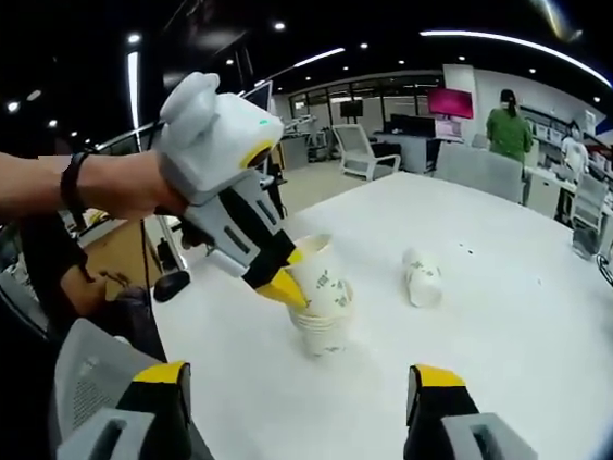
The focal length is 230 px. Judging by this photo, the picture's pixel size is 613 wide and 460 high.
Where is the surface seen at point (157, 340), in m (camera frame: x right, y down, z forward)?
(-0.440, 0.314, 0.505)

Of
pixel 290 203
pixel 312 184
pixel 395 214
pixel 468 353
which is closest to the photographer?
pixel 468 353

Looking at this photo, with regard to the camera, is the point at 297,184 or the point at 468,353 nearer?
the point at 468,353

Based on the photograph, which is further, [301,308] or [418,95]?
[418,95]

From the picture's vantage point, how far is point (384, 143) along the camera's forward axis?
385.1cm

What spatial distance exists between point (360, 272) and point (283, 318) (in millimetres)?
173

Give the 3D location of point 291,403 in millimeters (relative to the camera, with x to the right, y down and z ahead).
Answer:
(-16, 204, 211)

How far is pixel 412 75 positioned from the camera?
3724 mm

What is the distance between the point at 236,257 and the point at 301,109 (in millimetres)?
6486

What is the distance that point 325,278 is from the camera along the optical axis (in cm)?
20.6

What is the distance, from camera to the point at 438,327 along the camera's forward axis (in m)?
0.28

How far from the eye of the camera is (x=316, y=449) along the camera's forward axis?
15.5 centimetres

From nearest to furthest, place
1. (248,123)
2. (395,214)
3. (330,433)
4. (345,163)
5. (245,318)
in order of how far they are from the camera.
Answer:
1. (248,123)
2. (330,433)
3. (245,318)
4. (395,214)
5. (345,163)

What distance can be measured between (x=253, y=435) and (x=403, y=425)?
0.17 m

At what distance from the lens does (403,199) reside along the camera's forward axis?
75.1 cm

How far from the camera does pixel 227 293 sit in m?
0.42

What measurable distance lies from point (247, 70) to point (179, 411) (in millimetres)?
746

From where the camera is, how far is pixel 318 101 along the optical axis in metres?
5.36

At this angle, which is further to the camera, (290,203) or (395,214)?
(290,203)

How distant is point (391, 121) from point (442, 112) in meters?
1.96

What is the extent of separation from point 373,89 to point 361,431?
5.80 metres

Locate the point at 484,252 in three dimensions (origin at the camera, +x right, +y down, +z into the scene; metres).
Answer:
(0.422, 0.040, 0.419)

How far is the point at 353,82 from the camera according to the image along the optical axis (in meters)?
4.69
